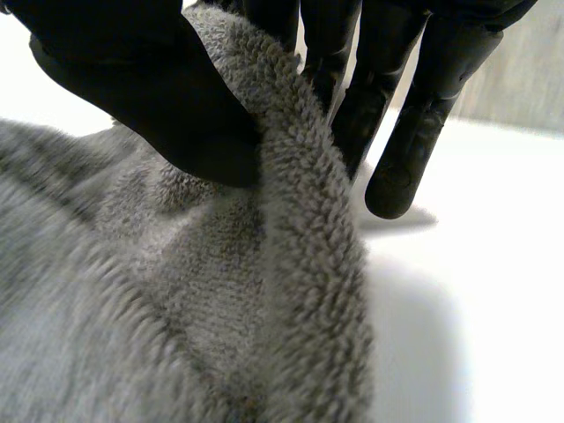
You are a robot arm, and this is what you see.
| measured depth of the point at 494,89 | 56 cm |
| camera depth of the point at 511,68 | 54 cm |
| d(the point at 486,111, the point at 511,68) | 7 cm |
| d(the point at 527,119, the point at 490,70) | 10 cm |
| the point at 470,124 z-depth | 57 cm |
| the point at 523,88–the point at 494,89 distance | 4 cm |
